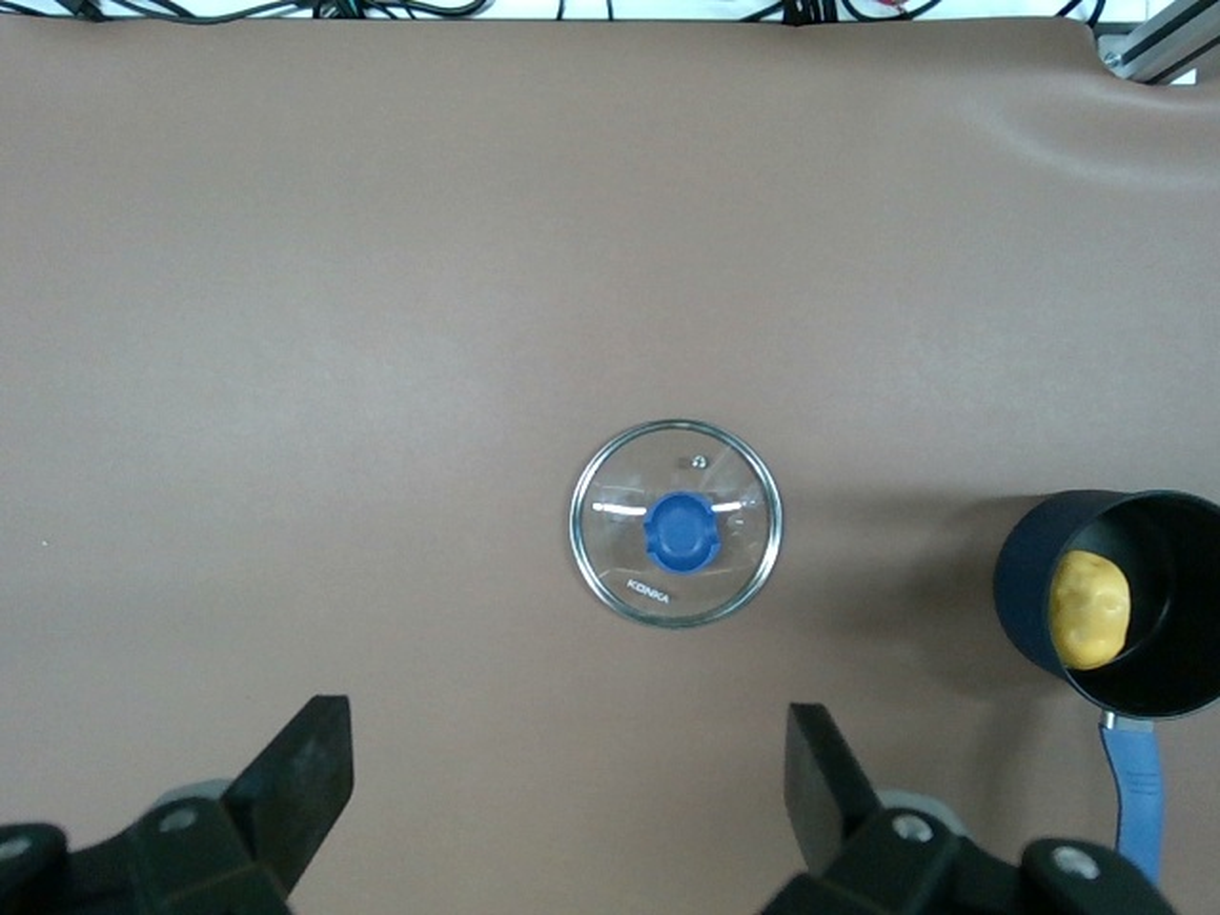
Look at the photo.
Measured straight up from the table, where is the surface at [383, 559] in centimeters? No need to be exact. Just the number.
0
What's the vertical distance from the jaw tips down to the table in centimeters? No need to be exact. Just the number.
45
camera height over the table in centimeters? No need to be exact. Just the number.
61
